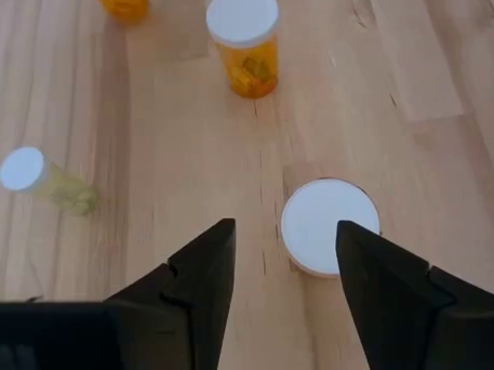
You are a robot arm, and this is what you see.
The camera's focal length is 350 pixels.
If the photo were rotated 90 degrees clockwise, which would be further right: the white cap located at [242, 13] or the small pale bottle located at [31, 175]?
the white cap
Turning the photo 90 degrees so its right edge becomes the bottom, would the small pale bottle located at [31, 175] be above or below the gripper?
above
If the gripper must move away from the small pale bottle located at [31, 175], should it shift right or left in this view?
right
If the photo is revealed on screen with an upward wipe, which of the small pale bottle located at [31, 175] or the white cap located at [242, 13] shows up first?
the small pale bottle
